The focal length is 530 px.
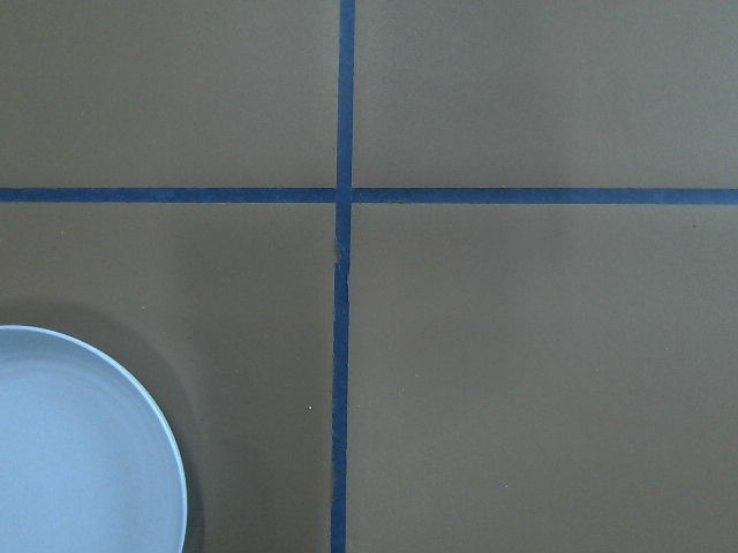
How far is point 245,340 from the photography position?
361 millimetres

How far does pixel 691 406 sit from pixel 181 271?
1.143ft

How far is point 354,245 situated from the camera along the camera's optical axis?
35.7cm

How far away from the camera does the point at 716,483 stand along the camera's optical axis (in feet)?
1.128

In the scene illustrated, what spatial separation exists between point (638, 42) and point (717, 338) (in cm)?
19.9

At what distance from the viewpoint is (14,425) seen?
36.4 cm

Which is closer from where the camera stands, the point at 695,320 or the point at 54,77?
the point at 695,320

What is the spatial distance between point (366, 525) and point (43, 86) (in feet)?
1.226

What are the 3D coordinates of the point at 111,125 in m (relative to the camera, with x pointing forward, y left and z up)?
(0.366, 0.178, 0.103)

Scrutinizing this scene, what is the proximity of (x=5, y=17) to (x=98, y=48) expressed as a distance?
0.073 meters

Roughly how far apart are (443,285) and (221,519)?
21.8cm

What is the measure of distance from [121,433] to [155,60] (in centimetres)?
25.5

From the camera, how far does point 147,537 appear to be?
0.355 metres

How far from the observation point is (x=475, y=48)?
1.156 ft

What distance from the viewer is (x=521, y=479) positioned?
13.80 inches

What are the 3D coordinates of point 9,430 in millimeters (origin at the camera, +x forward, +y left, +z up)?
(364, 248, -107)

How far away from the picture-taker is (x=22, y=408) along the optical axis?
1.194 ft

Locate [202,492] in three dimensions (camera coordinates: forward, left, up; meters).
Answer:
(0.363, 0.114, -0.148)

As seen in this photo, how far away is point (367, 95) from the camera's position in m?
0.356
